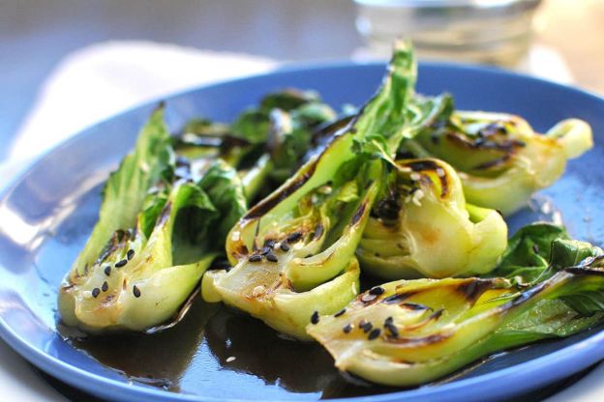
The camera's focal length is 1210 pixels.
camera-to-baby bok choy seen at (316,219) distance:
452 mm
